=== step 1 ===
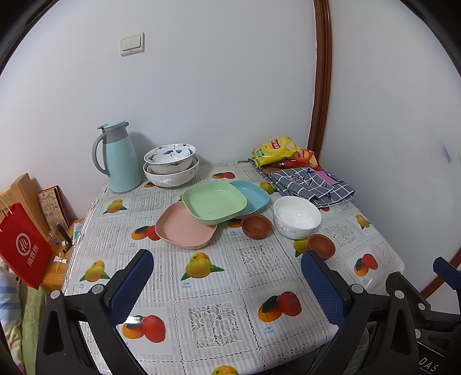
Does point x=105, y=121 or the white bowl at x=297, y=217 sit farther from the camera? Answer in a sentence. Point x=105, y=121 is the more distant one.
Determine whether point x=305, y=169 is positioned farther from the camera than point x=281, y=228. Yes
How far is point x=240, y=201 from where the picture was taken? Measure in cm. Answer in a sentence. The depth is 43.3 centimeters.
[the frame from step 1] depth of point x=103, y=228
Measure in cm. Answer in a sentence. I'd say 40.1 centimeters.
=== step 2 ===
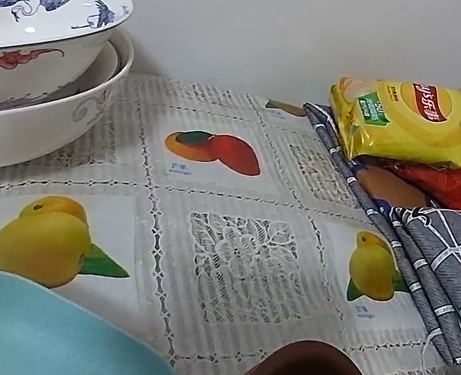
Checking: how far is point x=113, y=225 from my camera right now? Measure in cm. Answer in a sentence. I'd say 23.8 centimeters.
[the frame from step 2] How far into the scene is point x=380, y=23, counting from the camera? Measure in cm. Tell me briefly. Looks like 43.8 centimeters.
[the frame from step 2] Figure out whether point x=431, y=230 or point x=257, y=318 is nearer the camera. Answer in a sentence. Pretty sure it's point x=257, y=318.
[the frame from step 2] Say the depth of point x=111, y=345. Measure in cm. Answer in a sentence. Point x=111, y=345 sits about 15.1 centimeters away.
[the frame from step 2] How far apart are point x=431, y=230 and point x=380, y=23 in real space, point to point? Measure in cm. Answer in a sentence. They're about 27.1 centimeters apart.
